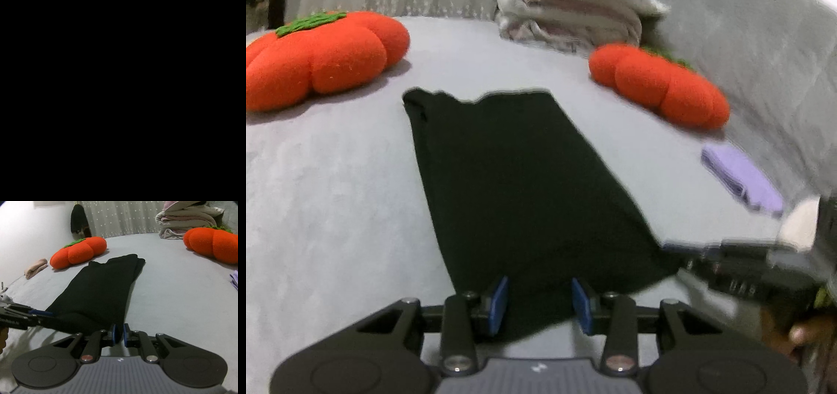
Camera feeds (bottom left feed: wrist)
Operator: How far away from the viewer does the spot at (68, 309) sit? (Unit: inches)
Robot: Maybe 8.4 in.
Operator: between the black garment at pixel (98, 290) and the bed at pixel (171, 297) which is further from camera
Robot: The black garment, by depth.
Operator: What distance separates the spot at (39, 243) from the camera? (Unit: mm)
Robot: The depth is 1442 mm.
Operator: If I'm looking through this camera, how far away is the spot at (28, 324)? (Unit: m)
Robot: Close to 0.123 m.
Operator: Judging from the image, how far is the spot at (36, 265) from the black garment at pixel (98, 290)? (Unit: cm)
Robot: Straight line: 78.3 cm.
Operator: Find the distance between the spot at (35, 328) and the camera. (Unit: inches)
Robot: 7.6 in, roughly.
